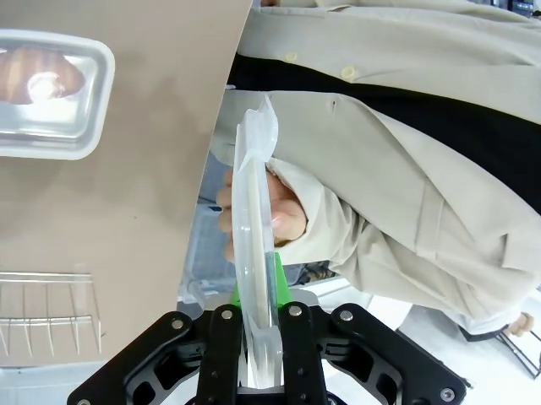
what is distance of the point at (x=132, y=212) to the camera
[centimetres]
40.8
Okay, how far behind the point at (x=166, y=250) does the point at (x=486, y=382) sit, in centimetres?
132.5
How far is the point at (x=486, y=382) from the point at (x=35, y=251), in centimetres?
289.5
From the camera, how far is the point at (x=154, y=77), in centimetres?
35.1
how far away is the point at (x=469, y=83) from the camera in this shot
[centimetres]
26.0
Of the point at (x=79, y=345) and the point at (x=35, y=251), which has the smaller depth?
point at (x=35, y=251)
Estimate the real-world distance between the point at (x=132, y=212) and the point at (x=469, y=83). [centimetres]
45.6
